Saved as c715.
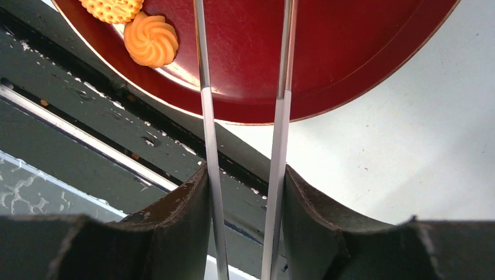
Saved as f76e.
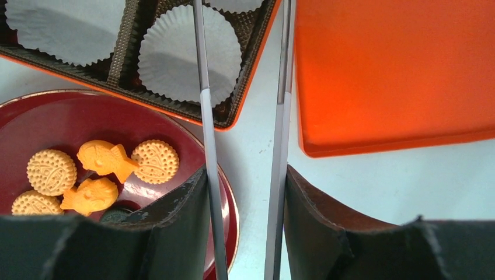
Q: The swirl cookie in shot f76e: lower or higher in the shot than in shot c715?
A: Lower.
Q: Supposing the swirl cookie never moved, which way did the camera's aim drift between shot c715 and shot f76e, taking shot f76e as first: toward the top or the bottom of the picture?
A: The bottom.
